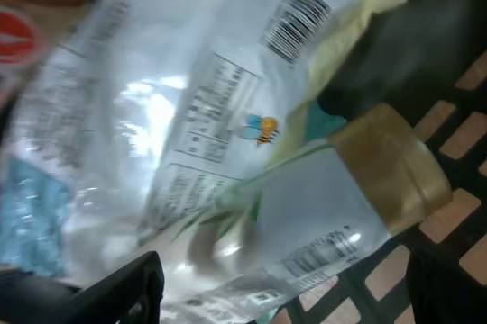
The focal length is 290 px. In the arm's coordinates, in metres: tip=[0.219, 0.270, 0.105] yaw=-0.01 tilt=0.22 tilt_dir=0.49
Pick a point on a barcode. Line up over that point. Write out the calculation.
Barcode: pixel (331, 247)
Spot straight below the gripper: (276, 240)
Error right in the image: about 0.019 m
Error up in the image: about -0.002 m
Image right, in the arm's axes = (cos(yaw), sin(yaw)) = (cos(-0.01), sin(-0.01)) = (1.000, -0.010)
Image up, in the arm's axes = (-sin(yaw), cos(yaw)) = (0.010, 1.000)
Move = error right * image right + error up * image up = 0.019 * (1.000, -0.010) + (-0.002) * (0.010, 1.000) = (0.019, -0.002) m
Goal = tip + move = (0.219, 0.270) + (0.019, -0.002) = (0.238, 0.268) m
Distance to move = sqrt(0.019^2 + (-0.002)^2) = 0.019 m
Lined up already (within 0.02 m)? 0.019 < 0.02, so yes
